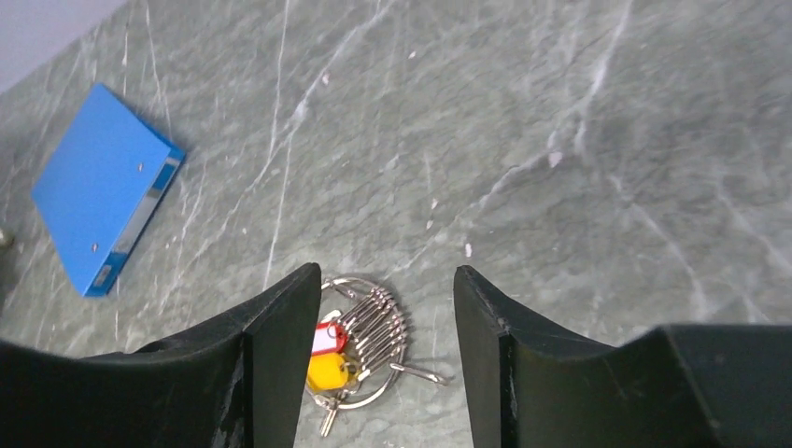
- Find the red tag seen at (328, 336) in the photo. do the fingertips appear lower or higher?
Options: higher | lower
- higher
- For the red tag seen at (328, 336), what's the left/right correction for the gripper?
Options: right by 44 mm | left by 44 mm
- left by 44 mm
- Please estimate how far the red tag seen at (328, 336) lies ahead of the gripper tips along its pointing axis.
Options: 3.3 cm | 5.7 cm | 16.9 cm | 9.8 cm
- 3.3 cm
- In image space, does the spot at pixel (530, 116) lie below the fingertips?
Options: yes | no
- no
